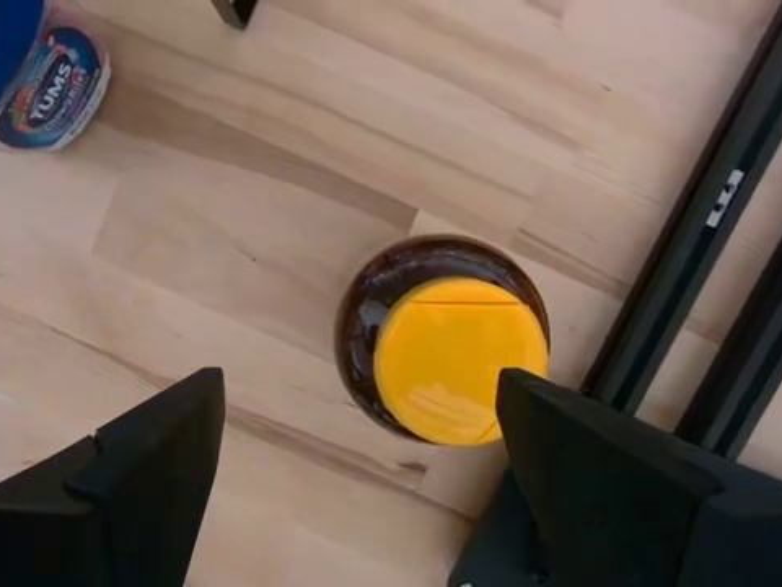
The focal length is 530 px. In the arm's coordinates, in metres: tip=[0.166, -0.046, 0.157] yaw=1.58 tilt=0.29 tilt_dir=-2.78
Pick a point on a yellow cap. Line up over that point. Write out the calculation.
Yellow cap: pixel (460, 359)
Where the gripper would land: (369, 349)
Error right in the picture ≈ 0.025 m
Error up in the picture ≈ -0.001 m
Picture right, in the arm's axes = (cos(yaw), sin(yaw)) = (cos(1.58), sin(1.58)) = (-0.009, 1.000)
Picture up, in the arm's axes = (-sin(yaw), cos(yaw)) = (-1.000, -0.009)
Move = error right × picture right + error up × picture up = 0.025 × (-0.009, 1.000) + (-0.001) × (-1.000, -0.009) = (0.001, 0.025) m
Goal = tip + move = (0.166, -0.046) + (0.001, 0.025) = (0.167, -0.021) m
Distance to move = √(0.001² + 0.025²) = 0.025 m
Lined up already (within 0.02 m)? 0.025 ≥ 0.02, so no
